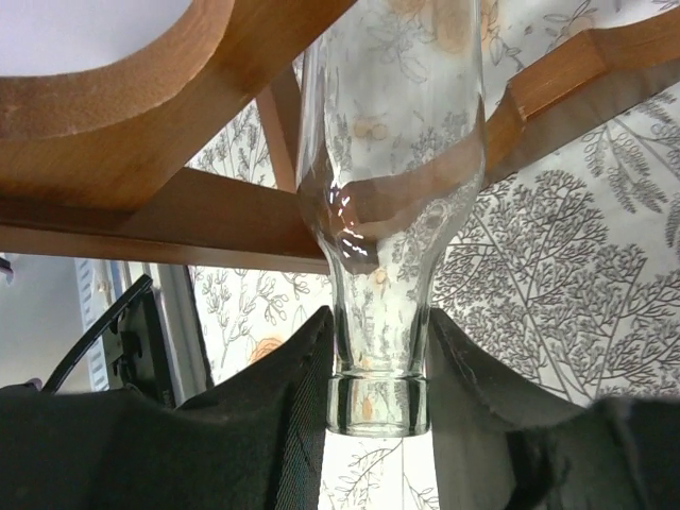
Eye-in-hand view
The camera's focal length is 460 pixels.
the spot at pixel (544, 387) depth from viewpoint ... 164 millimetres
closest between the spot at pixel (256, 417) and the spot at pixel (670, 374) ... the spot at pixel (256, 417)
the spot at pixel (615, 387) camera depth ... 148 millimetres
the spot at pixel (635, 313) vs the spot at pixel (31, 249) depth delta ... 24 millimetres
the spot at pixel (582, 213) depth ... 160 millimetres
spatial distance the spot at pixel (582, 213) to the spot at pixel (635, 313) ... 40 millimetres
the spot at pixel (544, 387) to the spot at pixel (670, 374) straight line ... 42 millimetres
